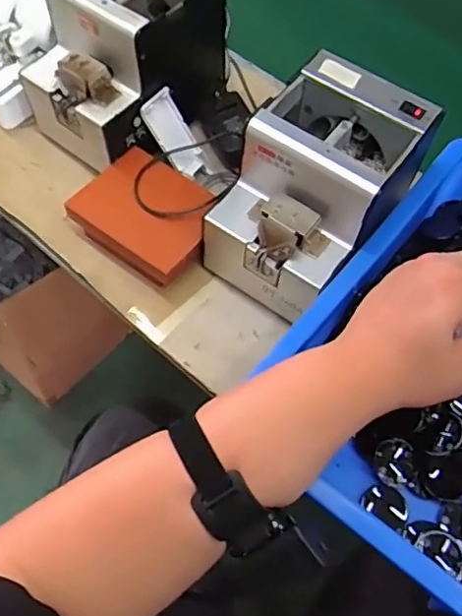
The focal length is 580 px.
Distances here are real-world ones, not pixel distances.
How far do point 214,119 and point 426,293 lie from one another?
0.372 meters

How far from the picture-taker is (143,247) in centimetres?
54.6

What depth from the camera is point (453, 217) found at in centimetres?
59.0

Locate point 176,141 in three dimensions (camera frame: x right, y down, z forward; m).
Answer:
(-0.057, -0.174, 0.609)

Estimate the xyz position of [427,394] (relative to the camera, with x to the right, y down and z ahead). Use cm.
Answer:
(12.5, 5.5, 36.7)

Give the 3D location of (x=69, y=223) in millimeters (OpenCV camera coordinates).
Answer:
(-167, -87, 597)

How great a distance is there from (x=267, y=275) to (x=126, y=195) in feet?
0.558

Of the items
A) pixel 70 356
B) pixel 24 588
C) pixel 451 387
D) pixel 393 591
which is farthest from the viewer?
pixel 70 356

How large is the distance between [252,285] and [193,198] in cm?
10.6

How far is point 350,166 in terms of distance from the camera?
0.465 m

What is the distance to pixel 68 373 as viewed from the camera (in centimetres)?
121.2

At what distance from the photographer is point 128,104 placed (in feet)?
1.878

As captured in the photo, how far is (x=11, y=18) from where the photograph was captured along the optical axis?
695 millimetres

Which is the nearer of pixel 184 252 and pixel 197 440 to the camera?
pixel 197 440

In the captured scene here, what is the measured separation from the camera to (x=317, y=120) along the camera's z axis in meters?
0.553

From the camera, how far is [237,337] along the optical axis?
545mm

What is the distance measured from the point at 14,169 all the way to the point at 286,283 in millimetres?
339

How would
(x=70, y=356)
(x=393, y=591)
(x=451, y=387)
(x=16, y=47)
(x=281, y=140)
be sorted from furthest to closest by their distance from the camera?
1. (x=70, y=356)
2. (x=16, y=47)
3. (x=393, y=591)
4. (x=281, y=140)
5. (x=451, y=387)

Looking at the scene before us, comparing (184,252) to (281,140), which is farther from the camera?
(184,252)

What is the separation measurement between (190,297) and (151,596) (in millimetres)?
285

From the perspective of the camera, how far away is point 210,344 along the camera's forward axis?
538mm

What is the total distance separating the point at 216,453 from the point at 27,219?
0.362m
